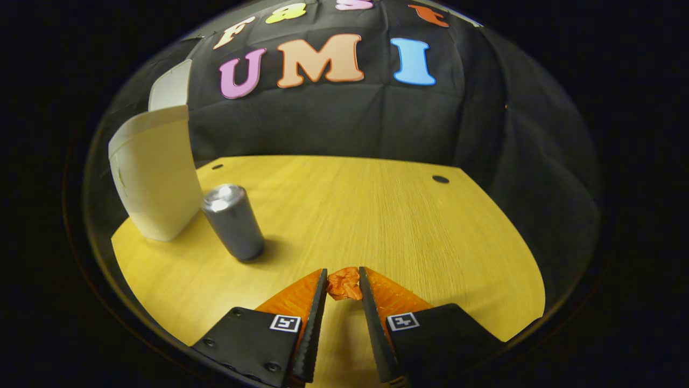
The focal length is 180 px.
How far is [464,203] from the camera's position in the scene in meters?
0.35

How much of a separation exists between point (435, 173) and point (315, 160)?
42.5cm

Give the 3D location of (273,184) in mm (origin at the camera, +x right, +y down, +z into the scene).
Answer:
(-172, -80, 443)

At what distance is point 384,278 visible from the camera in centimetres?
12.5

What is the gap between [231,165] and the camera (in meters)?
0.64

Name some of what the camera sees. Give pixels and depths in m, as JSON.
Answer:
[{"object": "wooden worktop", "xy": [377, 215], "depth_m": 0.317}]

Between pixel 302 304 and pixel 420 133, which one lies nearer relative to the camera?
pixel 302 304

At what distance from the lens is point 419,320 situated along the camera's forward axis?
6.1 centimetres

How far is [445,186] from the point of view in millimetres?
431

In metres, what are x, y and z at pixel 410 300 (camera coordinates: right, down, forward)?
(0.044, 0.062, 0.089)

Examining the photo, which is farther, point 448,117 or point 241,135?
point 241,135

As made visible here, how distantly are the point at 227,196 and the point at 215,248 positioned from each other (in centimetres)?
13.7

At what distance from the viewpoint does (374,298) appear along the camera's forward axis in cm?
9.7

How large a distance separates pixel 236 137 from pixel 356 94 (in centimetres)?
60.3

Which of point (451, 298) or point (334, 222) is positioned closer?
point (451, 298)

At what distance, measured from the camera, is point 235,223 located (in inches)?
6.99

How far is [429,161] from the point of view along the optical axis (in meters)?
0.64

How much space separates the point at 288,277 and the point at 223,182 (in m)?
0.45
